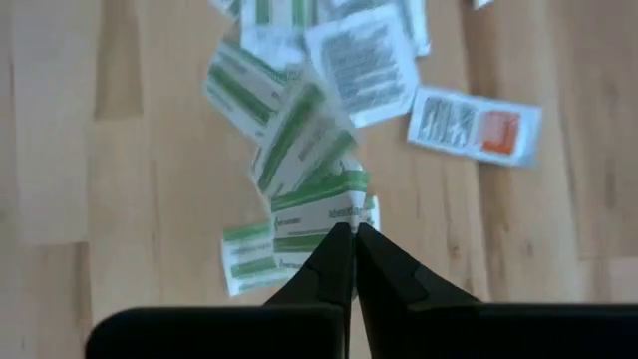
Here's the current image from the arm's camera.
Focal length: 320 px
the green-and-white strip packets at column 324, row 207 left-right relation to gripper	left
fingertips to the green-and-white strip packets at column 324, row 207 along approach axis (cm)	1.5
